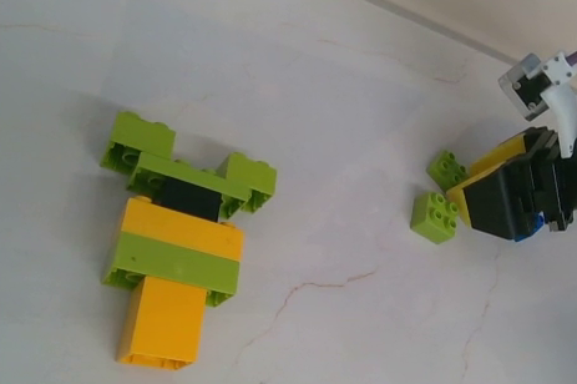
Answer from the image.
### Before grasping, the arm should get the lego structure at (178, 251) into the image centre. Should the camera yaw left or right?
left

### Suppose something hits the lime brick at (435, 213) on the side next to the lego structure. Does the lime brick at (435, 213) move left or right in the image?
right

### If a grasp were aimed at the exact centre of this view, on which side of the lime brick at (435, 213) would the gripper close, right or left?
left

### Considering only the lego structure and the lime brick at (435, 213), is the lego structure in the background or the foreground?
the foreground

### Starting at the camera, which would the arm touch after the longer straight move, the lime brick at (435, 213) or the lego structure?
the lime brick

